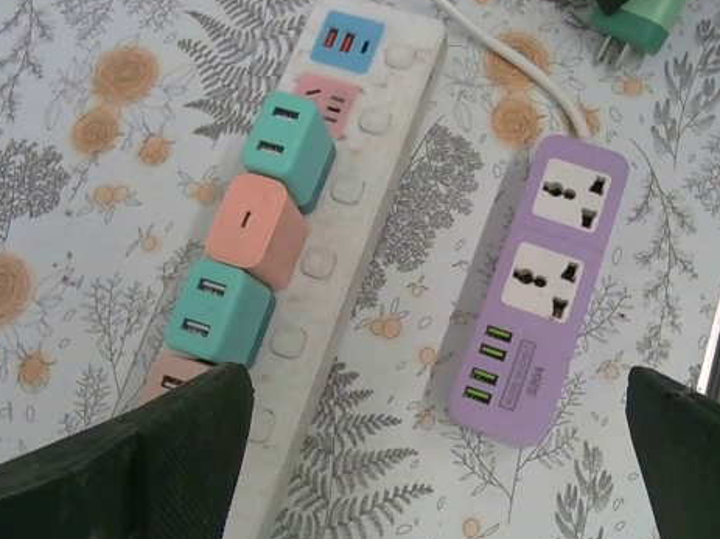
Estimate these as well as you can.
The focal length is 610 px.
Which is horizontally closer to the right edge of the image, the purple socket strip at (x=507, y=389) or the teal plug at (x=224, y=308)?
The purple socket strip
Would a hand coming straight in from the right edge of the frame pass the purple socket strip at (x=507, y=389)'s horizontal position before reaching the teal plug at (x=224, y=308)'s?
Yes
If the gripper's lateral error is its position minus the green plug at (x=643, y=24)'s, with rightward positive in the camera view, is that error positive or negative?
Negative
